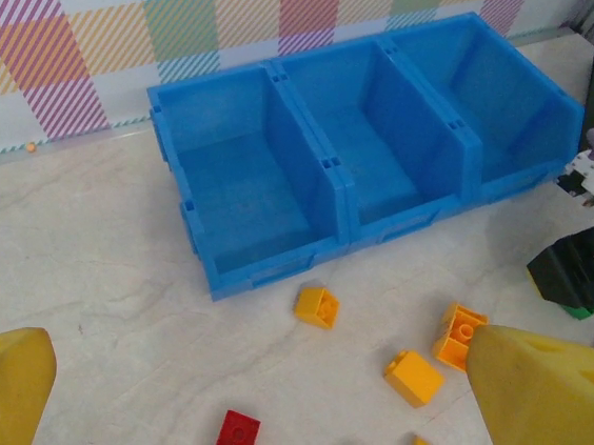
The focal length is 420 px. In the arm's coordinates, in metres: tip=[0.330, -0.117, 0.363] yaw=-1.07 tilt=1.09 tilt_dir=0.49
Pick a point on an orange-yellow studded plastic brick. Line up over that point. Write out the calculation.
Orange-yellow studded plastic brick: pixel (411, 376)
Going straight down, the gripper lands: below the picture
Gap right in the picture ~ 0.147 m
Gap up in the picture ~ 0.063 m
Picture right, in the arm's axes = (cos(yaw), sin(yaw)) = (cos(-1.07), sin(-1.07)) = (0.480, -0.877)
Picture up, in the arm's axes = (-sin(yaw), cos(yaw)) = (0.877, 0.480)
Move = gap right * picture right + gap up * picture up = 0.147 * (0.480, -0.877) + 0.063 * (0.877, 0.480) = (0.126, -0.099) m
Target = tip + move = (0.330, -0.117) + (0.126, -0.099) = (0.456, -0.216) m
Distance to move = sqrt(0.126**2 + (-0.099)**2) = 0.160 m
Lined up before moving (within 0.02 m)? 0.160 >= 0.02, so no
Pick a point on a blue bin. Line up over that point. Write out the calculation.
Blue bin: pixel (263, 208)
Going straight down, the gripper lands: below the picture
Gap right in the picture ~ 0.015 m
Gap up in the picture ~ 0.264 m
Picture right, in the arm's axes = (cos(yaw), sin(yaw)) = (cos(-1.07), sin(-1.07)) = (0.480, -0.877)
Picture up, in the arm's axes = (-sin(yaw), cos(yaw)) = (0.877, 0.480)
Move = gap right * picture right + gap up * picture up = 0.015 * (0.480, -0.877) + 0.264 * (0.877, 0.480) = (0.239, 0.114) m
Target = tip + move = (0.330, -0.117) + (0.239, 0.114) = (0.569, -0.003) m
Distance to move = sqrt(0.239**2 + 0.114**2) = 0.265 m
Lined up before moving (within 0.02 m)? 0.265 >= 0.02, so no
